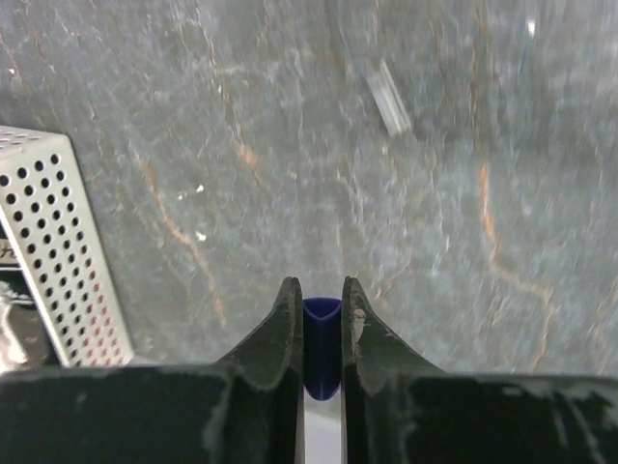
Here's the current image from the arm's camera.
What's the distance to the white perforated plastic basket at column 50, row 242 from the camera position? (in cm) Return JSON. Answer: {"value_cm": 36.3}
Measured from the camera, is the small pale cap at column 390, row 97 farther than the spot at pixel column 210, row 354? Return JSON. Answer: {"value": false}
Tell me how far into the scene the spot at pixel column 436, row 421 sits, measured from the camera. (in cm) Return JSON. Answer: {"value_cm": 3.1}
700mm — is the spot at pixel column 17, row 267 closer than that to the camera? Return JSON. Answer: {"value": true}
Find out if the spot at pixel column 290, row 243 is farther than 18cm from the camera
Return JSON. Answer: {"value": true}
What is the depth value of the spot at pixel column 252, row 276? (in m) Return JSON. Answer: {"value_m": 0.376}
